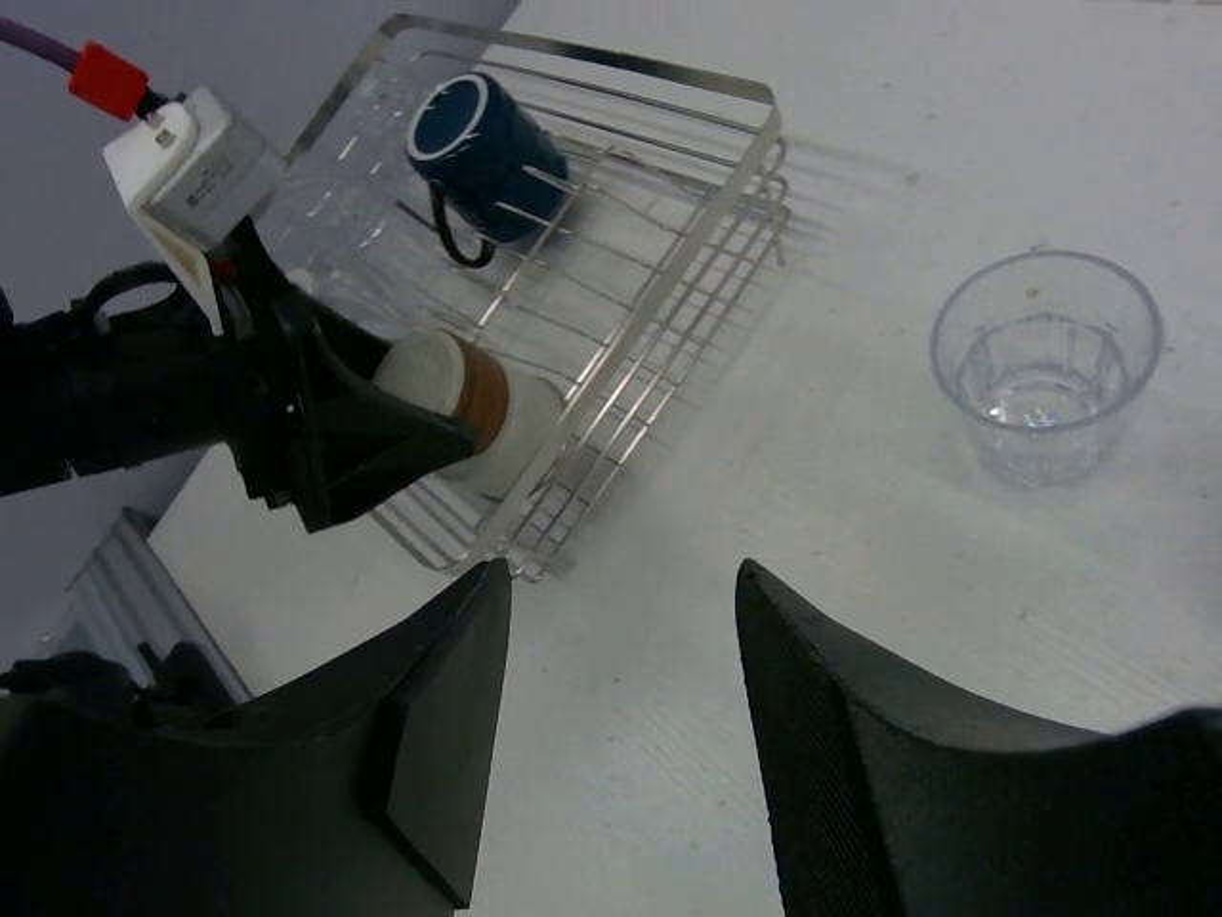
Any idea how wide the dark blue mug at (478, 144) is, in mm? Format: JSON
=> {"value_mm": 85}
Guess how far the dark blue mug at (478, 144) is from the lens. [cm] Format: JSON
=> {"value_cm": 48.6}
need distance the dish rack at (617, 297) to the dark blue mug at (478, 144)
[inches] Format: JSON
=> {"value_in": 5.3}
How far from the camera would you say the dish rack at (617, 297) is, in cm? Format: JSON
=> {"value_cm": 52.5}
